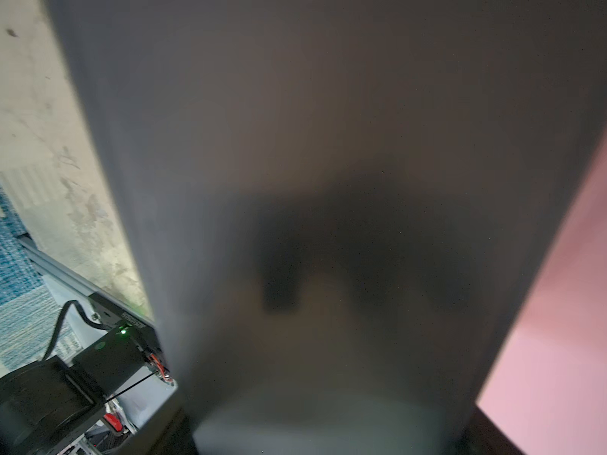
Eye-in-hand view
Please compute the straight-line distance between the point at column 78, row 144 and the point at column 36, row 29. I need it in cm.
8 centimeters
Order the point at column 78, row 144 and the point at column 36, row 29 by distance to the camera: which is closest?
the point at column 36, row 29
If I'm looking through this camera, how far away is the point at column 85, row 363 in cm?
32 centimeters
How much distance lies between the point at column 526, row 389 and the point at column 85, row 363, point to point in cm?
42 centimeters
How far from the camera would you say the point at column 48, row 394 is in cm?
28 centimeters
What's the depth to the point at column 560, row 357 in cm?
11 centimeters
Is the point at column 65, row 247 located more distant from the camera compared to the point at column 526, row 389?
yes
